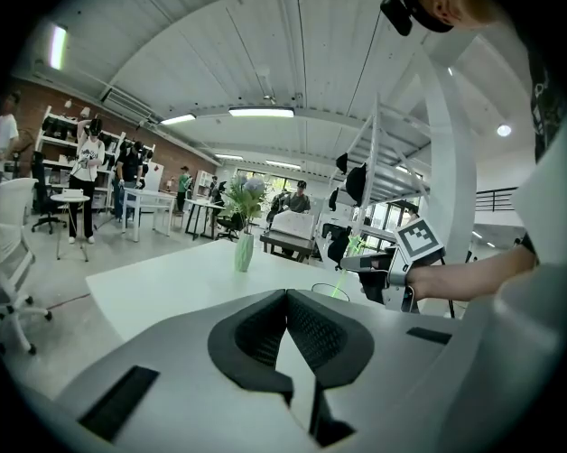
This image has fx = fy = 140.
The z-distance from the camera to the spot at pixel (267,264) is 0.57m.
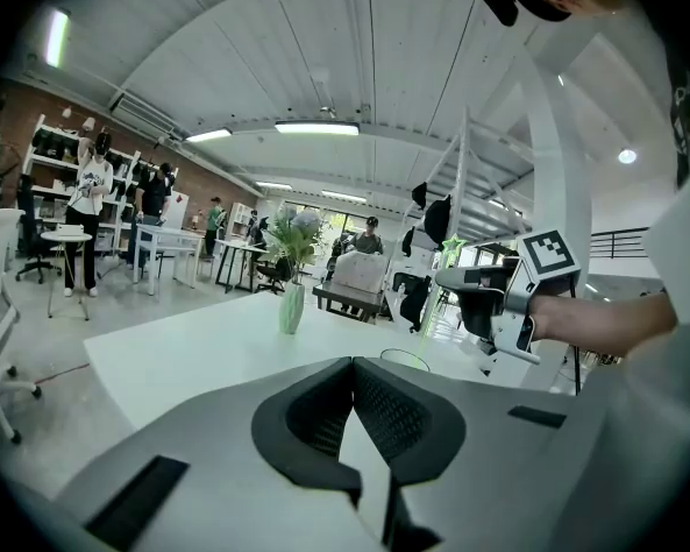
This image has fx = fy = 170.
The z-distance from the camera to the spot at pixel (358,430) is 0.21m.
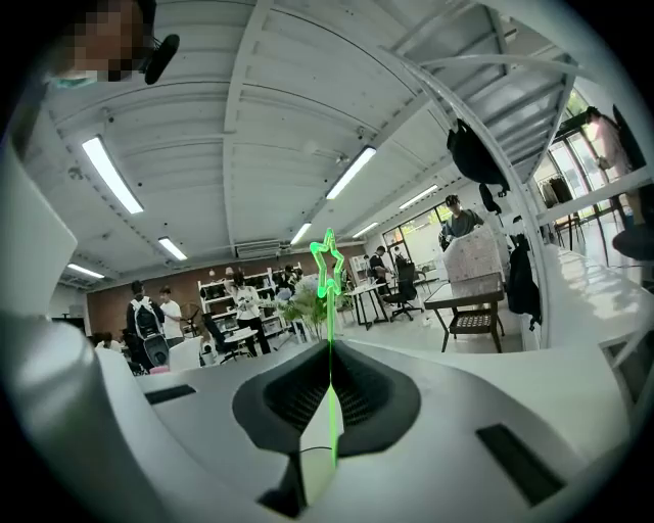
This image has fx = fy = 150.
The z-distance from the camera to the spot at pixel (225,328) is 3.82m.
